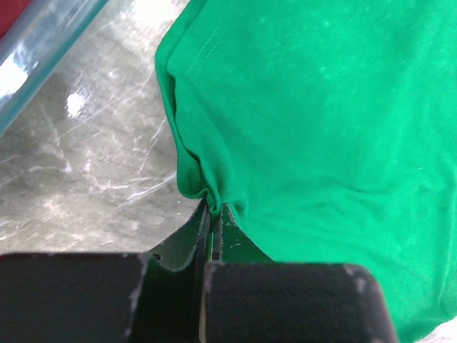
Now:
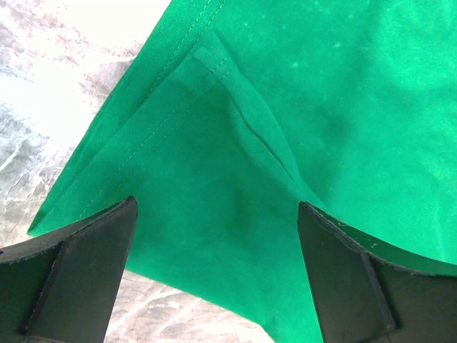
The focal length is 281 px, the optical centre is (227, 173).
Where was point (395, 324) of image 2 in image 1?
on the gripper
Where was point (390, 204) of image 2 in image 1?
[441, 81]
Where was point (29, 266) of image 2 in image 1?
on the gripper
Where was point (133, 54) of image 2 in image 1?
out of view
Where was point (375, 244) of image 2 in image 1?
on the gripper
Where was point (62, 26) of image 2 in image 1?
out of view
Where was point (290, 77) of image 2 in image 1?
out of view
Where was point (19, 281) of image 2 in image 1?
on the gripper
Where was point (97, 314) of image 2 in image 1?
on the gripper
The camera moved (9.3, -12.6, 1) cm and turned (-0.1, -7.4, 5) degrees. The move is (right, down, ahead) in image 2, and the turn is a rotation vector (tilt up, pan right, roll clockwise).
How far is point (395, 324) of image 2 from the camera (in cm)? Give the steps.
In image 1: it moves with the camera, so can't triangulate
Depth ≈ 6.5 cm
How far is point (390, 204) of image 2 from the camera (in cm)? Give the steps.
In image 1: (441, 81)
Lens distortion: small
Without the rotation = (441, 81) rotated by (0.1, 7.4, -5) degrees = (495, 48)
Parallax in y = 48 − 204 = -156 px
Pixels from centre = 48 − 173 = -125 px
Depth = (focal length × move down − pixels from centre × move ahead) / parallax = (281 × (-12.6) − (-125) × 1) / (-156) = (-3540.6 − (-125)) / (-156) = -3415.6 / (-156) = 21.9 cm
